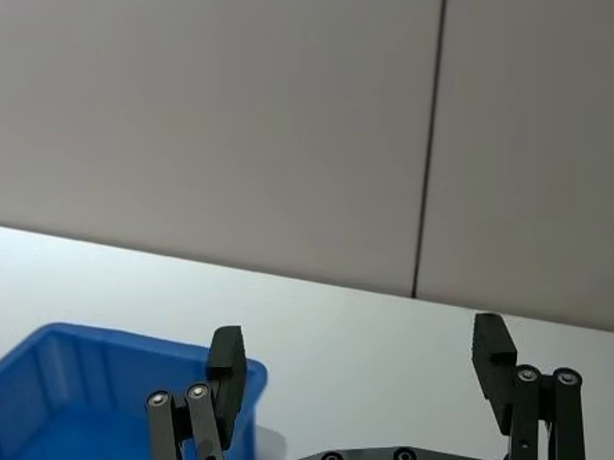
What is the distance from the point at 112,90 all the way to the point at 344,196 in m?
0.277

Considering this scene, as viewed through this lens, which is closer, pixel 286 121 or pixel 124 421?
pixel 124 421

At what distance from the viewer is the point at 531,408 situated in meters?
0.143

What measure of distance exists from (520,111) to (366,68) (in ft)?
0.477

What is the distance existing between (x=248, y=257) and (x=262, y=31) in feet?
0.831

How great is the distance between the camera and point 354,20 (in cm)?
48.4

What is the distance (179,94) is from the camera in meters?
0.575

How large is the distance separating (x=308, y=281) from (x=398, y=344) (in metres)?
0.136

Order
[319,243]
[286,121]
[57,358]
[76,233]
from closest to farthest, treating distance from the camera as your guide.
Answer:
[57,358], [286,121], [319,243], [76,233]

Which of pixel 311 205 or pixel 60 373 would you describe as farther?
pixel 311 205

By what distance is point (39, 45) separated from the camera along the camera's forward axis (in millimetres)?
600

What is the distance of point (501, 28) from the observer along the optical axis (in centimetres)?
44.7

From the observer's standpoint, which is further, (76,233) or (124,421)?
(76,233)

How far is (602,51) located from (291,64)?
27.6 cm

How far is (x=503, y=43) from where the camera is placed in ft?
1.483

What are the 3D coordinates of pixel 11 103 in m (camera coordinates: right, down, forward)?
(-0.342, -0.148, 0.645)

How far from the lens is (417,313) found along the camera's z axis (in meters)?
0.559

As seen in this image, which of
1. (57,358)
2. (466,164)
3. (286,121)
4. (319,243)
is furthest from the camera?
(319,243)

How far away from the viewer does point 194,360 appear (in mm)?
390

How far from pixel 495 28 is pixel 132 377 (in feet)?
1.327

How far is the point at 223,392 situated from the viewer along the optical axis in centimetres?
15.7

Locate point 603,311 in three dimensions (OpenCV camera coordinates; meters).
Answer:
(0.296, 0.081, 0.530)

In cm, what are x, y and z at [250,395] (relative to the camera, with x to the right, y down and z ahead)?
(-3.6, 10.7, 36.3)
